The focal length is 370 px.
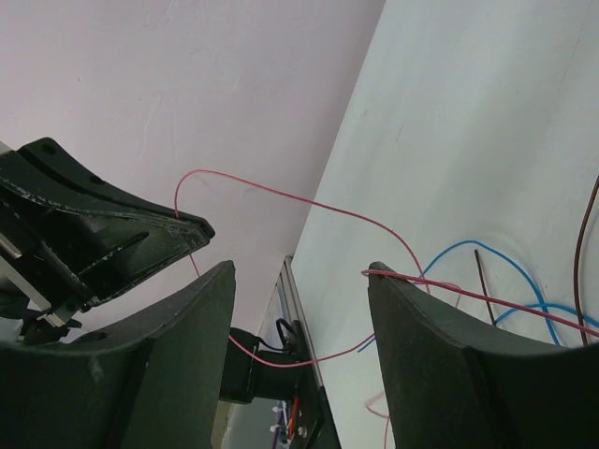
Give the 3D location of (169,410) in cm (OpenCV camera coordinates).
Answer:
(-2.8, 3.9, 7.7)

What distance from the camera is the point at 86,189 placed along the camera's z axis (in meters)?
0.218

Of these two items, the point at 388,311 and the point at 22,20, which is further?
the point at 22,20

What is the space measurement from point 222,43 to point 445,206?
51.7 cm

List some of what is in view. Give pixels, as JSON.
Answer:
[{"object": "pink-red cable", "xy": [322, 205]}]

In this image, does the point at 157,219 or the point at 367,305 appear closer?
the point at 157,219

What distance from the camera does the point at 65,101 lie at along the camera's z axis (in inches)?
25.00

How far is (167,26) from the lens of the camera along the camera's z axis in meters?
0.616

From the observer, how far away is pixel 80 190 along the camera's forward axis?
0.218 meters

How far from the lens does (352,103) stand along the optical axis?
634mm

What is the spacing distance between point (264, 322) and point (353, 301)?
1.474 ft

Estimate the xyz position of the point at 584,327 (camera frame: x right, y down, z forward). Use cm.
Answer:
(14.0, 5.0, 18.0)

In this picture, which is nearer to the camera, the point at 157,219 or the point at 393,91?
the point at 157,219

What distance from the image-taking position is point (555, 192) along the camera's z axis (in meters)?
0.216

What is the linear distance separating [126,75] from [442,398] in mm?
721

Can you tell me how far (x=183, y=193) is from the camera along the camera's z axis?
72.5 centimetres

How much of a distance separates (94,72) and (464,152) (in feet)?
2.046

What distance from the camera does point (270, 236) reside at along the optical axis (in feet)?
2.564
